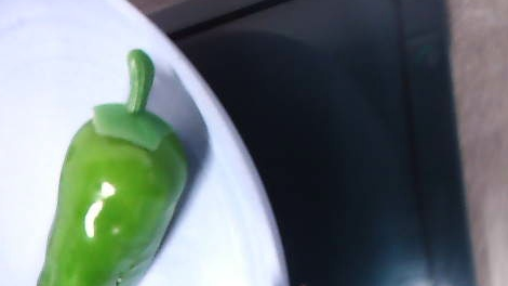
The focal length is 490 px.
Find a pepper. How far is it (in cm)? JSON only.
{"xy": [105, 241], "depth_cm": 14.8}
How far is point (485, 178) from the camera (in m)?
0.150
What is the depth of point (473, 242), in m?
0.153
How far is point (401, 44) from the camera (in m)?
0.151
